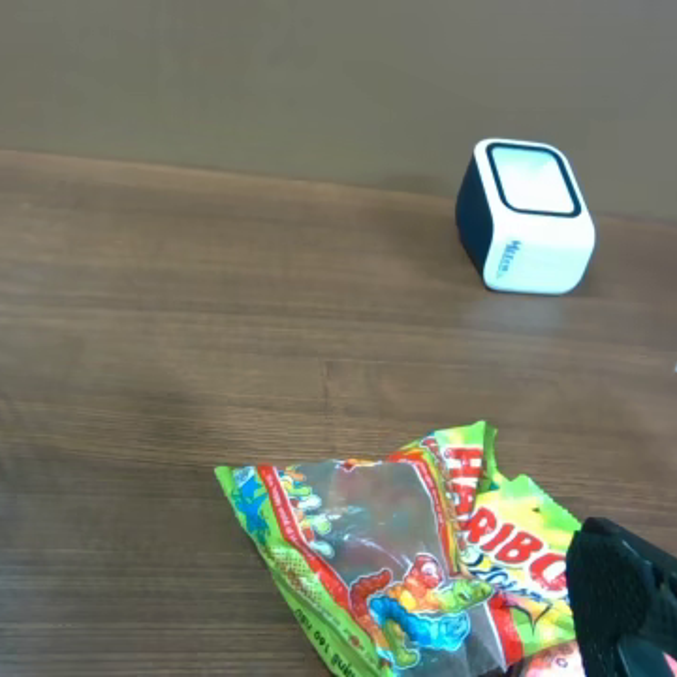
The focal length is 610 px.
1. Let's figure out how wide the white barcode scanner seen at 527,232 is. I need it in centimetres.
My estimate is 11.1 cm.
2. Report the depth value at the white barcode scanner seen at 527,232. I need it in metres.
About 0.481 m from the camera.
